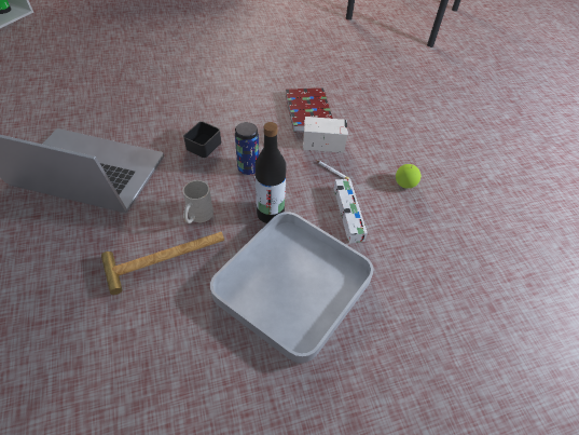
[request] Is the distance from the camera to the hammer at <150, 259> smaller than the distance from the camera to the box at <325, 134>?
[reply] Yes.
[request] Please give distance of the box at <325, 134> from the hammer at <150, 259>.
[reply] 617mm.
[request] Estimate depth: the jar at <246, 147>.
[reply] 1159mm.
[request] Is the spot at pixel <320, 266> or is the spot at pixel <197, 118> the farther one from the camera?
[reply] The spot at pixel <197, 118>.
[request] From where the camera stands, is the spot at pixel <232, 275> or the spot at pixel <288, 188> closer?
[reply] The spot at pixel <232, 275>.
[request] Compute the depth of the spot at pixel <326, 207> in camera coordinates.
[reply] 1183mm.
